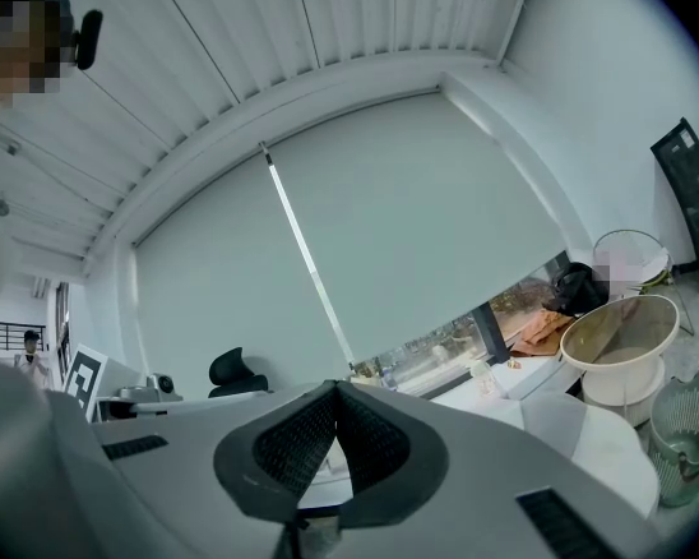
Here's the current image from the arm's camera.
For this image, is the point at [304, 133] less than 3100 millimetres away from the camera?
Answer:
Yep
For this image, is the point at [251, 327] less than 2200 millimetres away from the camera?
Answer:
Yep
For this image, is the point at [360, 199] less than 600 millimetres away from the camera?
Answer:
Nope
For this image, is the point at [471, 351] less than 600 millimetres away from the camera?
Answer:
Nope
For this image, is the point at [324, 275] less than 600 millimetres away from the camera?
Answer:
Nope
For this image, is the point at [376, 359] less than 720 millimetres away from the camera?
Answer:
Nope
